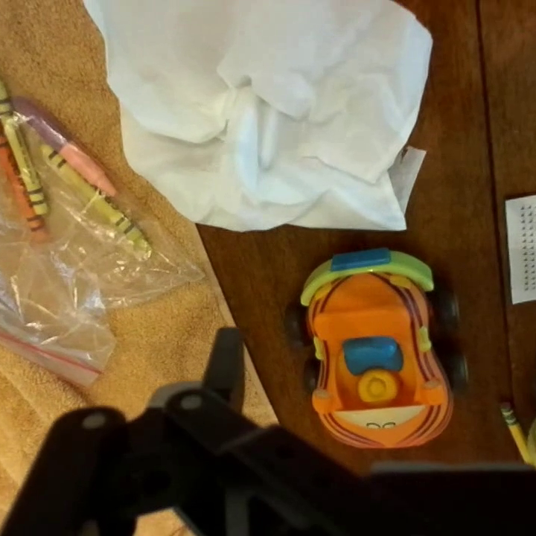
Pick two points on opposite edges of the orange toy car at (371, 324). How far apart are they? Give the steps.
Real span ≈ 11.3 cm
Opposite edges: (361, 252), (390, 448)
Span in pixels = √((390 − 361)² + (448 − 252)²) = 198 px
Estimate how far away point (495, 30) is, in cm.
25.6
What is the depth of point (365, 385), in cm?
29.1
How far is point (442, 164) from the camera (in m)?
0.29
